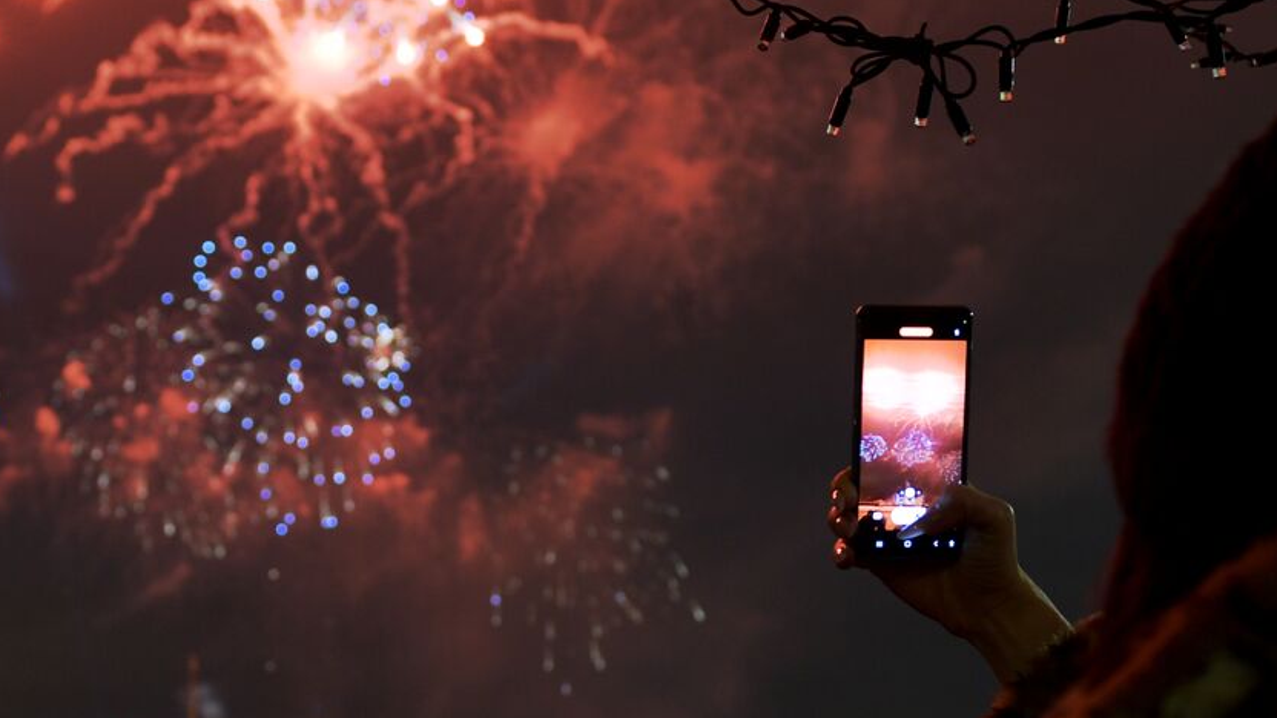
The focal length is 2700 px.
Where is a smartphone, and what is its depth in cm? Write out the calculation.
Position in the image: (909, 424)
Endpoints: (900, 557), (917, 306)
Size in the image = √((917 - 900)² + (557 - 306)²) = 252 px
Real size ≈ 15.5 cm
Depth = focal length · real size / size in the image = 2700 · 15.5 / 252 = 166.1 cm
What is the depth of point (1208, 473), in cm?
123.6
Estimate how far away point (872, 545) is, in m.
1.52
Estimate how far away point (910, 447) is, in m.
1.65
